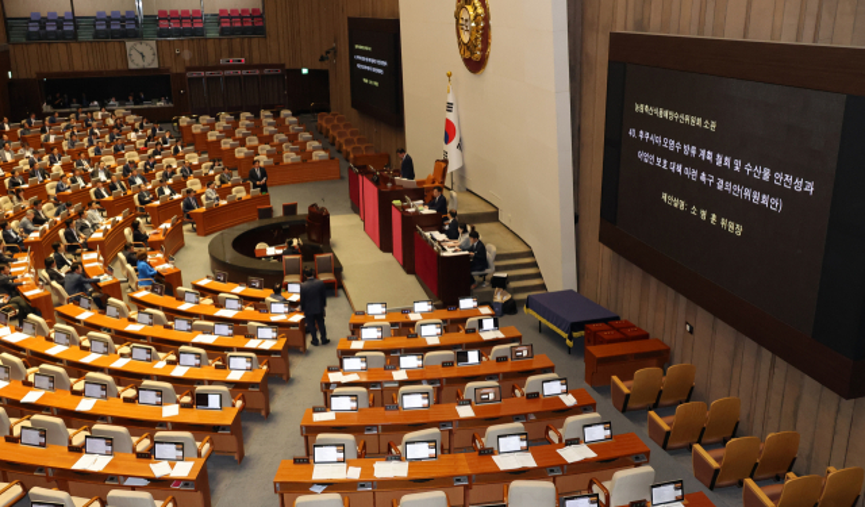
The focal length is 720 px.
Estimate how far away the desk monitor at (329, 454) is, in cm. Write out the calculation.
Opposite edges: (313, 453), (344, 453)
Actual size ≈ 32.9 cm
Size in pixels = 344 − 313 = 31 px
Depth = focal length × actual size / size in pixels = 720 × 32.9 / 31 = 764.1 cm
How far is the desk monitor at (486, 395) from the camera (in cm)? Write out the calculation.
Opposite edges: (474, 396), (501, 393)
Actual size ≈ 33.4 cm
Size in pixels = √((501 − 474)² + (396 − 393)²) = 27 px
Depth = focal length × actual size / size in pixels = 720 × 33.4 / 27 = 890.7 cm
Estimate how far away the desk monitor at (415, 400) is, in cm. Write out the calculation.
Opposite edges: (401, 401), (429, 400)
Actual size ≈ 34.2 cm
Size in pixels = √((429 − 401)² + (401 − 400)²) = 28 px
Depth = focal length × actual size / size in pixels = 720 × 34.2 / 28 = 879.4 cm
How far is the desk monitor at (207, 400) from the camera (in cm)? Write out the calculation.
Opposite edges: (195, 400), (221, 401)
Actual size ≈ 32.7 cm
Size in pixels = √((221 − 195)² + (401 − 400)²) = 26 px
Depth = focal length × actual size / size in pixels = 720 × 32.7 / 26 = 905.5 cm
